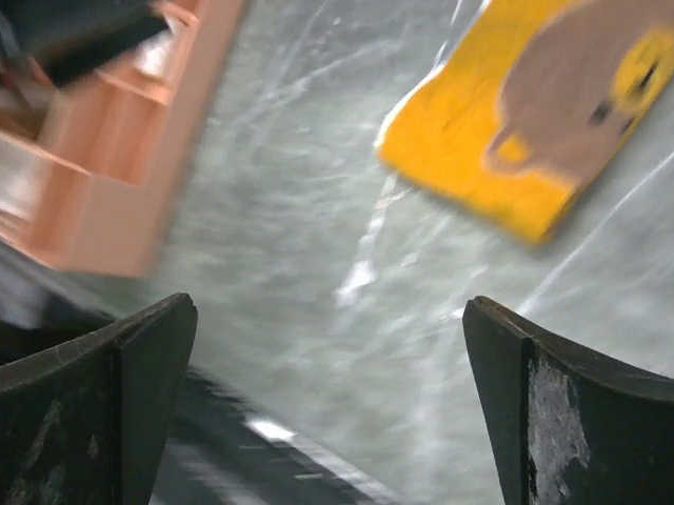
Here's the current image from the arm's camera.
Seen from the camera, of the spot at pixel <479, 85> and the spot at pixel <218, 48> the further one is the spot at pixel <218, 48>.
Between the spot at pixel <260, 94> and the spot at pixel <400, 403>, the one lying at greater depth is the spot at pixel <260, 94>.
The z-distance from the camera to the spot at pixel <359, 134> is 35.8 cm.
